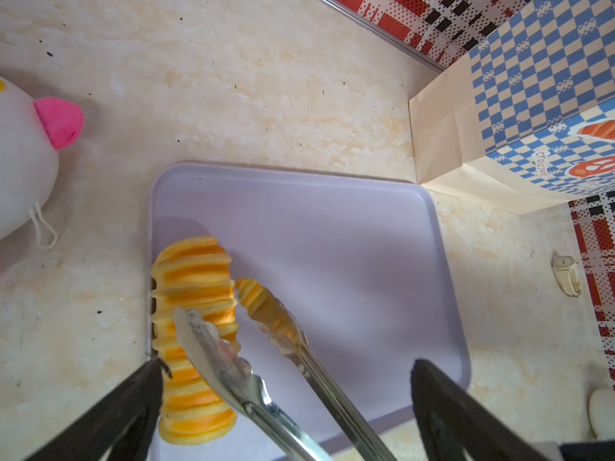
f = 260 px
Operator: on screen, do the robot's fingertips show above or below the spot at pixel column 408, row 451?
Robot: above
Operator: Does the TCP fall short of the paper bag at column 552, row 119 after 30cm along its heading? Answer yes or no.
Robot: no
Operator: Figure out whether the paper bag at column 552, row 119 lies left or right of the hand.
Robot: right
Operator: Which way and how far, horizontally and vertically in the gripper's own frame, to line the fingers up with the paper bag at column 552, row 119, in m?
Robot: right 0.275m / up 0.062m
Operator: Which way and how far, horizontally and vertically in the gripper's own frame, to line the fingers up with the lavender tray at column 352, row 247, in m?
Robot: right 0.084m / down 0.077m
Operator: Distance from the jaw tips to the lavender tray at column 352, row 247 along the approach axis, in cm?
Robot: approx. 21.6cm
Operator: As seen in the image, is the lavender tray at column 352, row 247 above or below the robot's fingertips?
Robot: above
